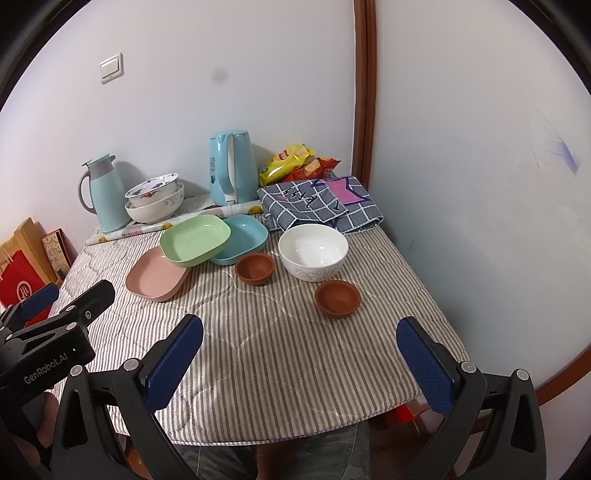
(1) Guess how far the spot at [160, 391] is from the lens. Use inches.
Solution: Somewhere near 2.5 in.
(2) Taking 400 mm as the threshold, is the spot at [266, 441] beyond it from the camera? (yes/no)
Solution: No
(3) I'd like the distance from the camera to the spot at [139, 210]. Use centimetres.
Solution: Its depth is about 48.4 cm.
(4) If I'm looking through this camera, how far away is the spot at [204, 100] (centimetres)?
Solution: I'd say 52.5 cm.
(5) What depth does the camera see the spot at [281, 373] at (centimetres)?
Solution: Maybe 27.8 cm.
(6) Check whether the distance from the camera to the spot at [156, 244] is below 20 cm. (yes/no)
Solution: No
